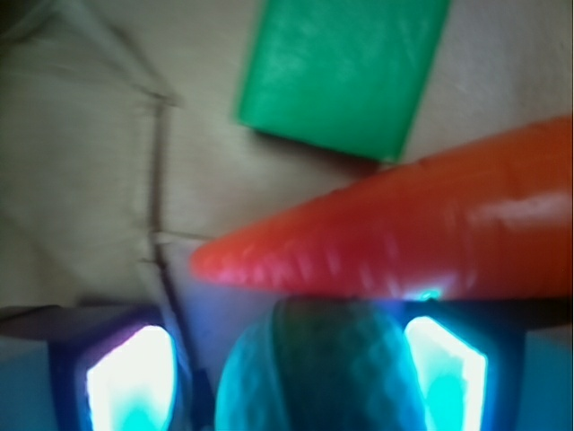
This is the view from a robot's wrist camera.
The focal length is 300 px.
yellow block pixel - no yellow block visible
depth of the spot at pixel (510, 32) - 5 cm
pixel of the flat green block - (341, 72)
